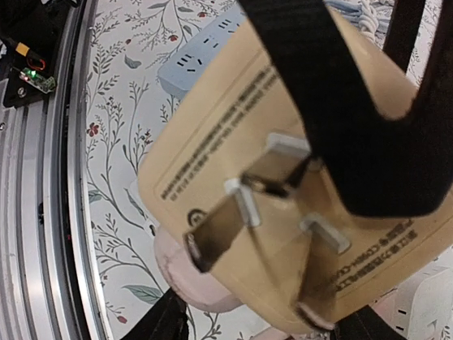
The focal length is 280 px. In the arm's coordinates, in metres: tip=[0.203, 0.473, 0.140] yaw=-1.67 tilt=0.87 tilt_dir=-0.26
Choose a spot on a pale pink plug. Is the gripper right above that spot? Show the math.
Pale pink plug: at (188, 281)
Spot straight below the gripper: (257, 296)
Gap right in the picture: about -0.024 m
Gap up in the picture: about 0.007 m
Picture right, in the arm's axes = (cos(yaw), sin(yaw)) = (cos(-1.67), sin(-1.67)) = (-0.099, -0.995)
Picture up, in the arm's axes = (-sin(yaw), cos(yaw)) = (0.995, -0.099)
Move = gap right * picture right + gap up * picture up = -0.024 * (-0.099, -0.995) + 0.007 * (0.995, -0.099) = (0.009, 0.023) m
New position = tip + move = (0.203, 0.473) + (0.009, 0.023) = (0.212, 0.496) m
Length of the move = sqrt(0.009^2 + 0.023^2) = 0.025 m
Lined up (within 0.02 m)? 0.025 >= 0.02, so no
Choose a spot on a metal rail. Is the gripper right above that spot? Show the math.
Metal rail: at (41, 229)
Spot straight below the gripper: (257, 296)
Gap right in the picture: about -0.181 m
Gap up in the picture: about 0.030 m
Picture right, in the arm's axes = (cos(yaw), sin(yaw)) = (cos(-1.67), sin(-1.67)) = (-0.099, -0.995)
Picture up, in the arm's axes = (-sin(yaw), cos(yaw)) = (0.995, -0.099)
Move = gap right * picture right + gap up * picture up = -0.181 * (-0.099, -0.995) + 0.030 * (0.995, -0.099) = (0.048, 0.177) m
New position = tip + move = (0.203, 0.473) + (0.048, 0.177) = (0.251, 0.650) m
Length of the move = sqrt(0.048^2 + 0.177^2) = 0.183 m
Lined up (within 0.02 m)? 0.183 >= 0.02, so no
